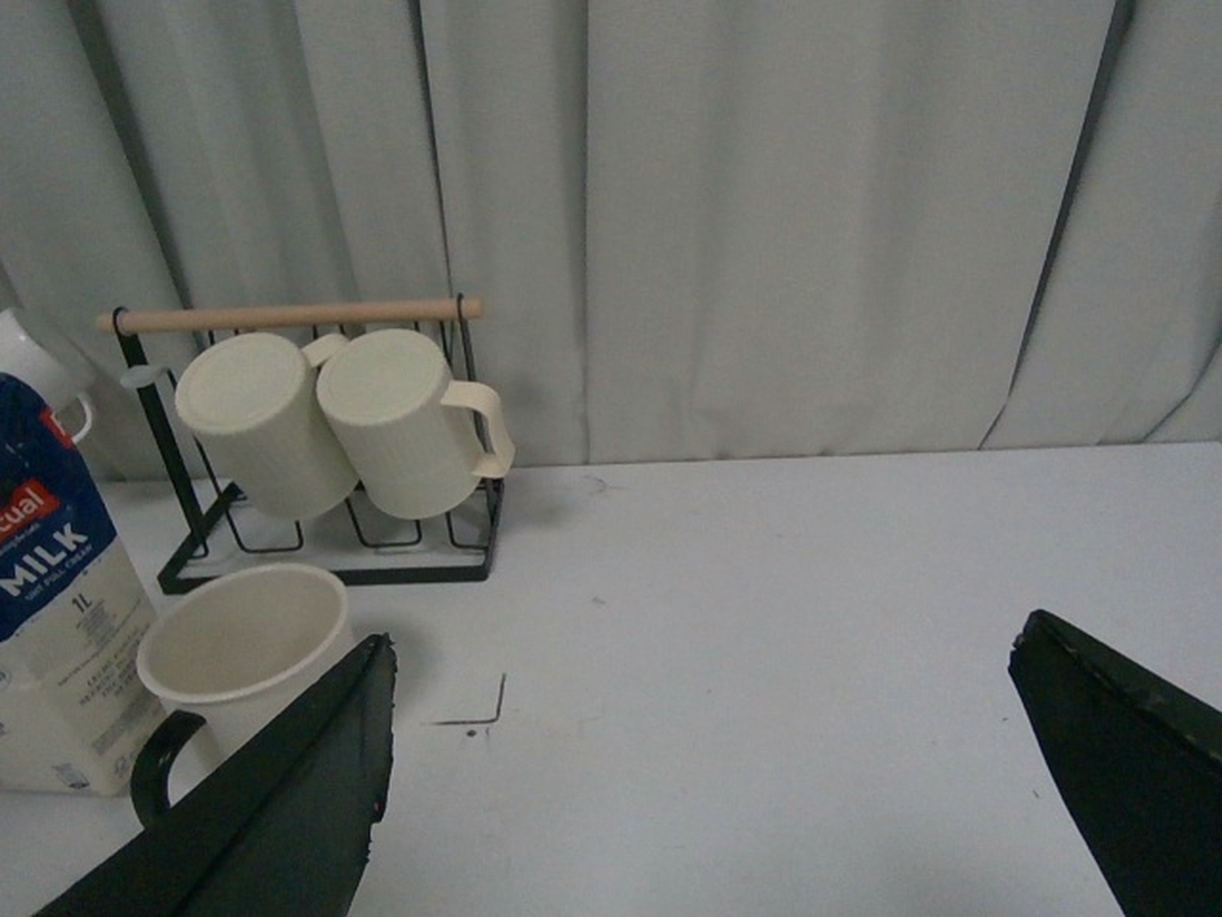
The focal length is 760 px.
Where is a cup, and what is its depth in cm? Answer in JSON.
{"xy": [396, 409], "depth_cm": 41.9}
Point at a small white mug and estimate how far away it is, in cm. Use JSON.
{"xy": [256, 635], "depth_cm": 40.3}
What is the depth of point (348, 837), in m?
0.085
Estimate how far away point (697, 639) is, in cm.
46.6
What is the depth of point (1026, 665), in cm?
9.8
